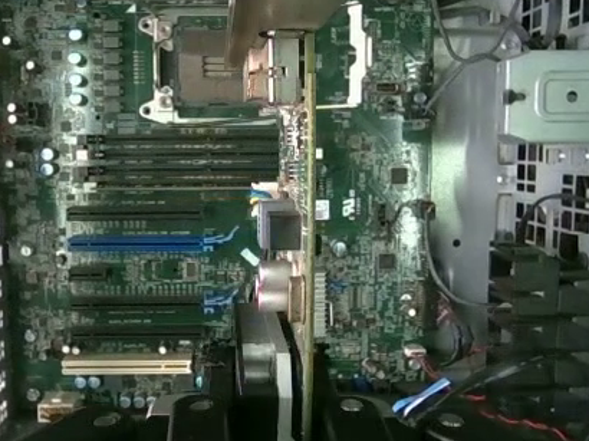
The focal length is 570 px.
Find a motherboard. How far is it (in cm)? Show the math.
Position in the image: (144, 163)
Edges: (4, 176), (427, 167)
Apparent span = √((427 − 4)² + (176 − 167)²) = 423 px
Real span ≈ 28.5 cm
Depth = focal length × real span / apparent span = 570 × 28.5 / 423 = 38.4 cm
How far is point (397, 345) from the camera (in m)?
0.391
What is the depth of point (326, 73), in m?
0.376
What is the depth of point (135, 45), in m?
0.371
